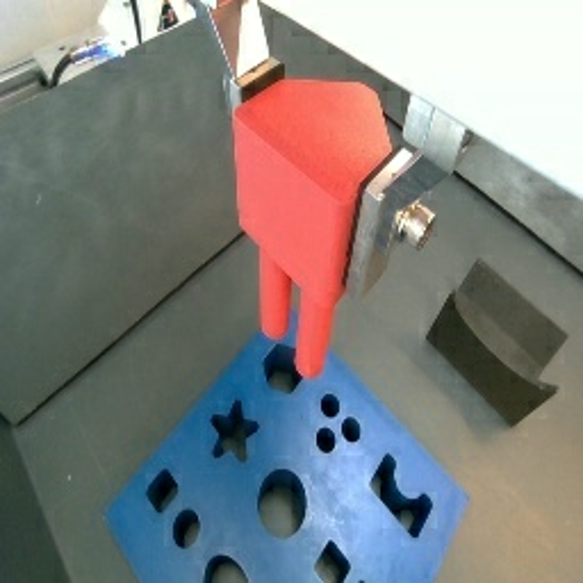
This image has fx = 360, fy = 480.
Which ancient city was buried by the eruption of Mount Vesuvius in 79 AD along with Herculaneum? Pompeii
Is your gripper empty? No, it is holding a red piece.
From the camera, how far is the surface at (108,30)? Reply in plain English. Depth: 72 cm.
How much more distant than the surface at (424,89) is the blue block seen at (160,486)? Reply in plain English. Roughly 26 cm.
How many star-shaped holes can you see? There is one star-shaped hole.
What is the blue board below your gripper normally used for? Fitting shaped pieces into matching holes
